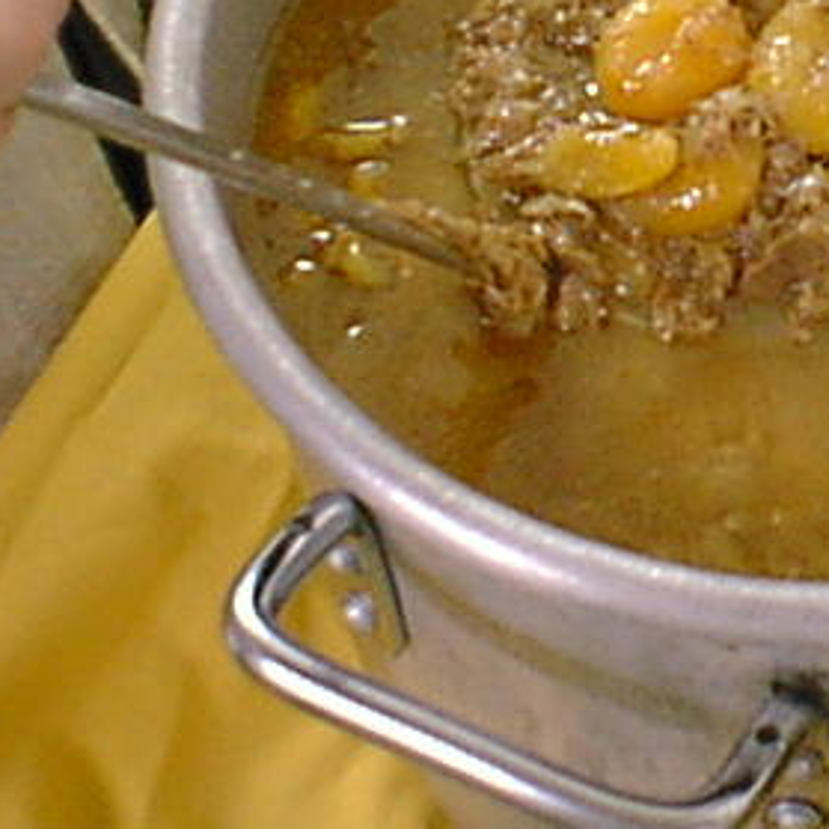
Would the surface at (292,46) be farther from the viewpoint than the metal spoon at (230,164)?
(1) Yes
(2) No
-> (1)
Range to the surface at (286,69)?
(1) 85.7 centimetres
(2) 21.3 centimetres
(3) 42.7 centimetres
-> (1)
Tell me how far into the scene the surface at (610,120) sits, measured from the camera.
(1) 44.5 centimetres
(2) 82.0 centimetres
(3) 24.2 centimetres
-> (2)
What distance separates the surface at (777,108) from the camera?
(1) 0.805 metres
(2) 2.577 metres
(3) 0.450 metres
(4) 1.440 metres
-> (1)
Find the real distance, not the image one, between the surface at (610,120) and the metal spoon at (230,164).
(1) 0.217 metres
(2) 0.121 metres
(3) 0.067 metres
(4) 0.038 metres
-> (2)
